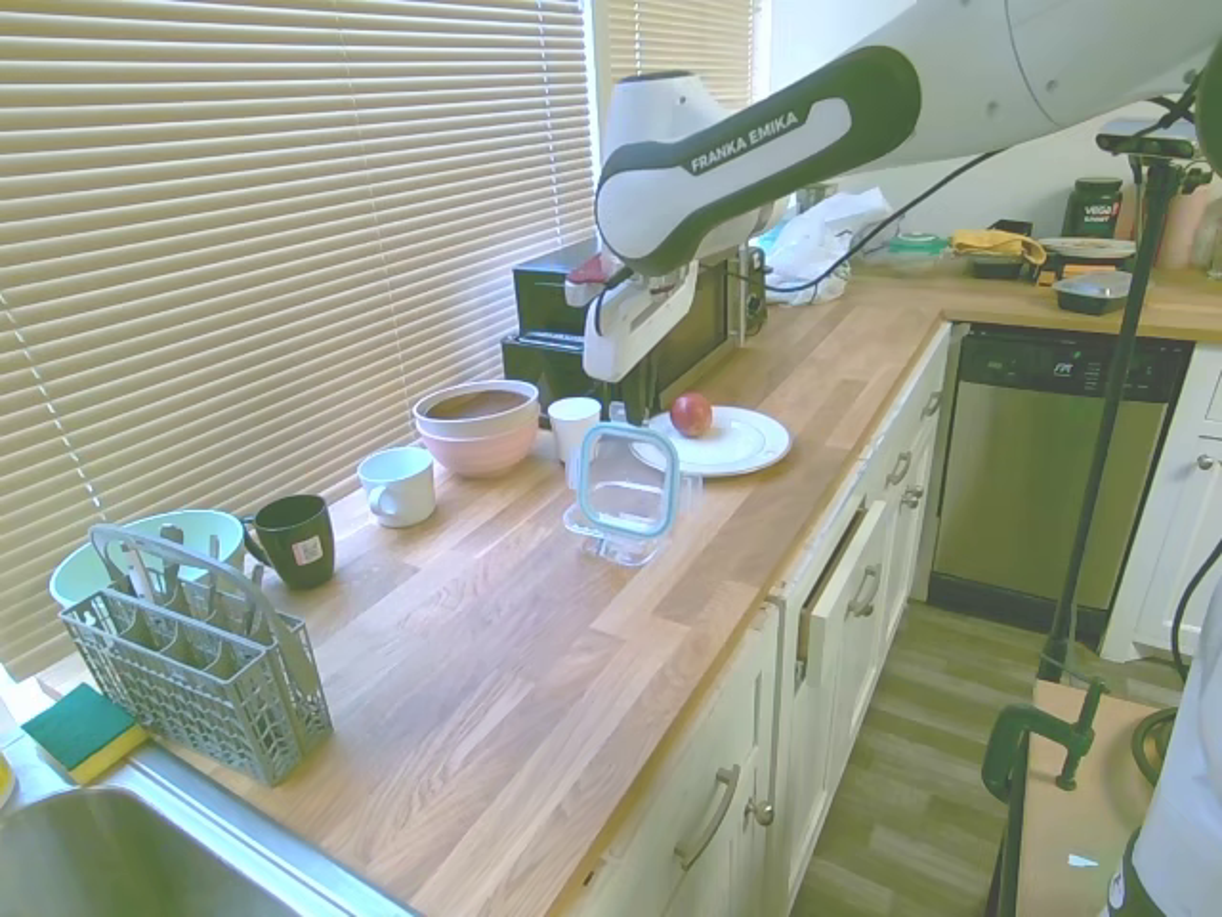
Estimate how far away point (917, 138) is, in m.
0.443
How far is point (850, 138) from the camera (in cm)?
44.6
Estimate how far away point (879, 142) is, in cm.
44.1
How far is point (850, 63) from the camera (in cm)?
43.4
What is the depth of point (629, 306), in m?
0.688
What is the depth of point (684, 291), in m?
0.807
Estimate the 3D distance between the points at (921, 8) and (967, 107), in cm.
6.3
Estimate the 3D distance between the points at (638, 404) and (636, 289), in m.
0.149
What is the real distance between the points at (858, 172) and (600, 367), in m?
0.299
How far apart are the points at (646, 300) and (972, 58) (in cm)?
35.4
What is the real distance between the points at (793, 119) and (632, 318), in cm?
27.5
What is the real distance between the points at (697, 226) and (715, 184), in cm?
3.2
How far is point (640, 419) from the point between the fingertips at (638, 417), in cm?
1.0
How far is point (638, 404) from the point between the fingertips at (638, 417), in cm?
2.8
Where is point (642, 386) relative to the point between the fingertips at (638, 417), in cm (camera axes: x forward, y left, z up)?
-4.5, -0.2, 3.0
